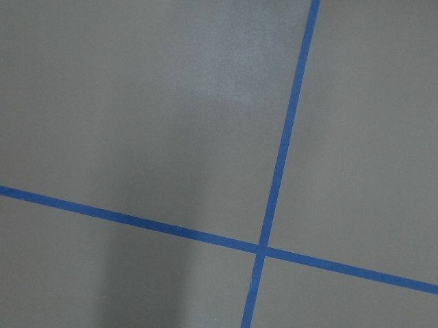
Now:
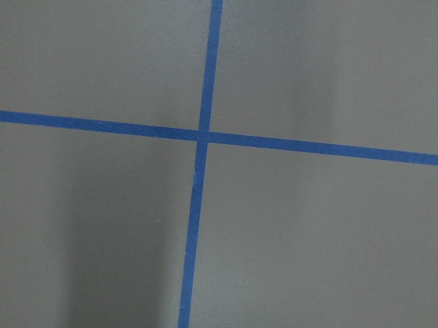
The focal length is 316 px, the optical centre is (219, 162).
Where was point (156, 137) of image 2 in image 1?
[222, 245]
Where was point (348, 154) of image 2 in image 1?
[381, 279]
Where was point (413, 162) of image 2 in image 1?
[436, 292]
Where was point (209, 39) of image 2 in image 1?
[275, 170]
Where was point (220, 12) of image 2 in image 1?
[286, 149]
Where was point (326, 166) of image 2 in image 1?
[362, 287]
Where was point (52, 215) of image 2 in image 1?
[126, 302]
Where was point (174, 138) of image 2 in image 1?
[237, 248]
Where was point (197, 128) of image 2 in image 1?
[257, 243]
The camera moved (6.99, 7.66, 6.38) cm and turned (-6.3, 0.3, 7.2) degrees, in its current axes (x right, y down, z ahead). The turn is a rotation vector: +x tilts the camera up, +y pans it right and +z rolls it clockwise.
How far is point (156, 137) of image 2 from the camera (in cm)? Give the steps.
Same point in image 1: (222, 245)
Lens distortion: small
Corrected for the turn = (222, 245) rotated by (6.3, -0.3, -7.2) degrees = (228, 208)
Parallax in x = 228 − 156 = 72 px
Pixels from centre = 228 − 219 = 9 px
Depth = (focal length × move right − pixels from centre × move ahead) ÷ parallax = (316 × 6.99 − 9 × 6.38) ÷ 72 = (2208.84 − 57.42) ÷ 72 = 2151.42 ÷ 72 = 29.9 cm
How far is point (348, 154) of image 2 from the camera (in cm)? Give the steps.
Same point in image 1: (381, 279)
Lens distortion: small
Corrected for the turn = (381, 279) rotated by (6.3, -0.3, -7.2) degrees = (385, 221)
Parallax in y = 221 − 154 = 67 px
Pixels from centre = 221 − 162 = 59 px
Depth = (focal length × move down − pixels from centre × move ahead) ÷ parallax = (316 × 7.66 − 59 × 6.38) ÷ 67 = (2420.56 − 376.42) ÷ 67 = 2044.14 ÷ 67 = 30.5 cm
